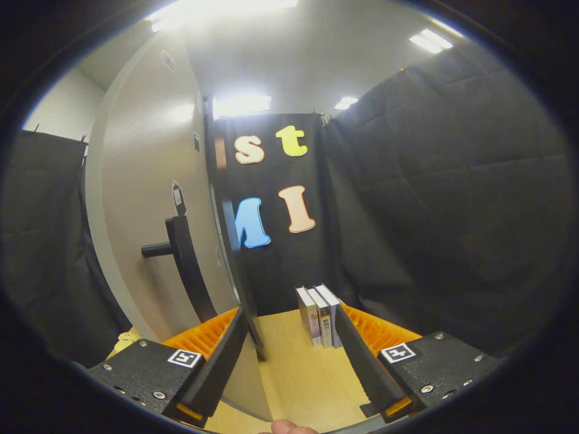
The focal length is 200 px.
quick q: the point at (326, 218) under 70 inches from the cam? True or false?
True.
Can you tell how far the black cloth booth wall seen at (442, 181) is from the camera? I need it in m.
Approx. 0.55 meters.
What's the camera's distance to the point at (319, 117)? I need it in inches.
Approx. 50 inches.
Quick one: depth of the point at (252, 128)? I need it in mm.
Approx. 1166 millimeters.
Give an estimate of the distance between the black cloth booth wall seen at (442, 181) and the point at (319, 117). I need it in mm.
Approx. 1058 millimeters.
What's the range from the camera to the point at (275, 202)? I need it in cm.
Approx. 113 centimeters.
